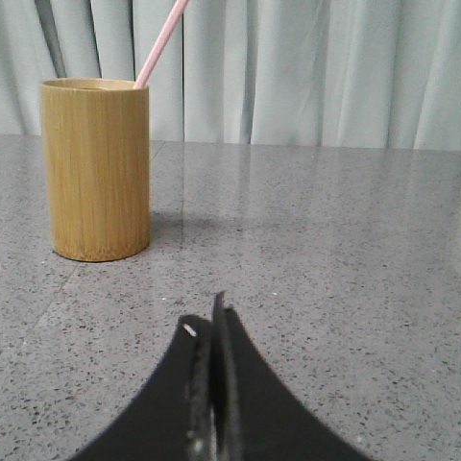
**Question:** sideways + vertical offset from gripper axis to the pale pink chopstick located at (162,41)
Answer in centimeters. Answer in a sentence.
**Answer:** The alignment correction needed for the pale pink chopstick located at (162,41) in the gripper's own frame is 3.2 centimeters left and 7.1 centimeters up.

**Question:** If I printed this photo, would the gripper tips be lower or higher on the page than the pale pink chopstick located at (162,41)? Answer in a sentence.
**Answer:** The gripper tips are lower in the photo.

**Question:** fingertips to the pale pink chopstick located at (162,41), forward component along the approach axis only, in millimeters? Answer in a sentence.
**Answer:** In the pointing direction, the distance still to close between the jaws and the pale pink chopstick located at (162,41) is 263 millimeters.

